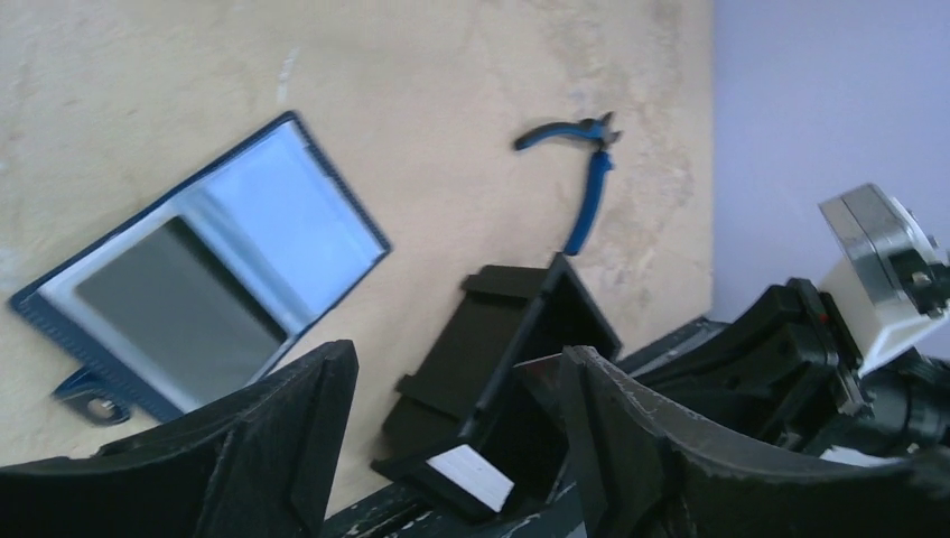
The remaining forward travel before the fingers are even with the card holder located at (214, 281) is 8 centimeters.
